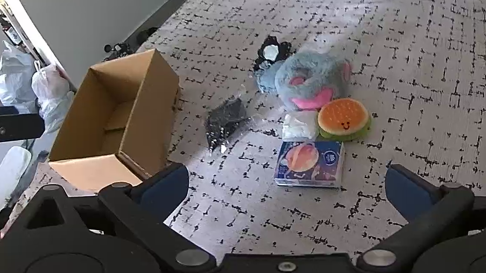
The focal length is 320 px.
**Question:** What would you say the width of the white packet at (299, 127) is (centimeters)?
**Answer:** Around 4.2 centimeters.

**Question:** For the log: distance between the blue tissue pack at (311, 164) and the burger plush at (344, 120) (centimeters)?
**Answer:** Around 6.6 centimeters.

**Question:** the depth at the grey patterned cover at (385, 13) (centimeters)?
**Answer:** Around 53.7 centimeters.

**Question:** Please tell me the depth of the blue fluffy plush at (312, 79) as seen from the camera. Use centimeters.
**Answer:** Around 37.9 centimeters.

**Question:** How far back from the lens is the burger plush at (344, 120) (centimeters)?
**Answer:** Around 36.4 centimeters.

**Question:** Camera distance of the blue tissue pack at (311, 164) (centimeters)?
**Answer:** Around 33.9 centimeters.

